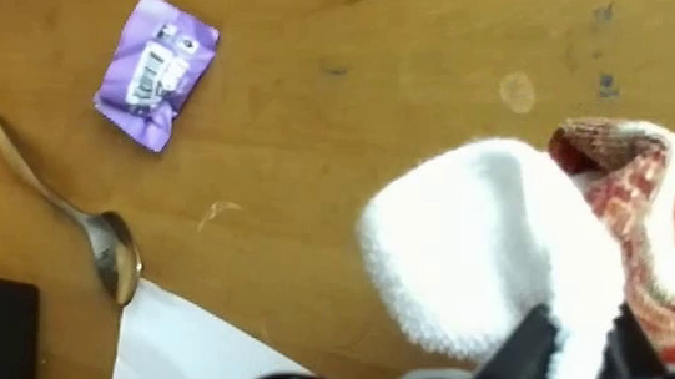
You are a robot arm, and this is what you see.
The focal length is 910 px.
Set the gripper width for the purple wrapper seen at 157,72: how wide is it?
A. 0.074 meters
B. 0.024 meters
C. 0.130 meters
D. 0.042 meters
D.
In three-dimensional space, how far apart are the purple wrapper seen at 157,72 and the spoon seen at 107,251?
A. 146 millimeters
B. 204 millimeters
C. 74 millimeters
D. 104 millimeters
D.
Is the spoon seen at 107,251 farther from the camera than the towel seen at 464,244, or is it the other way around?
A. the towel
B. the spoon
B.
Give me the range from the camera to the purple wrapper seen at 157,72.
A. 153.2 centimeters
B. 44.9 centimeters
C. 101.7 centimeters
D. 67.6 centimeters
B.
